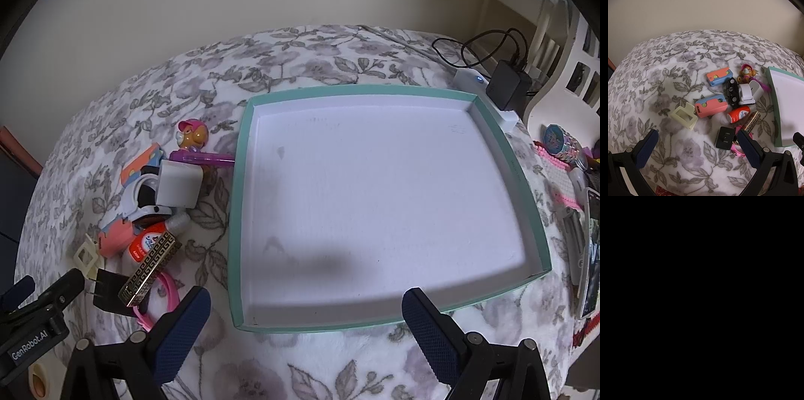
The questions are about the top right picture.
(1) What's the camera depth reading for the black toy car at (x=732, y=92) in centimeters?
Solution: 20.1
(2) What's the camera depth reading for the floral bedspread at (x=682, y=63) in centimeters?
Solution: 29.5
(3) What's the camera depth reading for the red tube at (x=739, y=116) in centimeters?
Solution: 18.2
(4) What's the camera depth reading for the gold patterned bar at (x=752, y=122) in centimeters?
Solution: 15.9
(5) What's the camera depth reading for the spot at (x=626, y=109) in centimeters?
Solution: 23.6
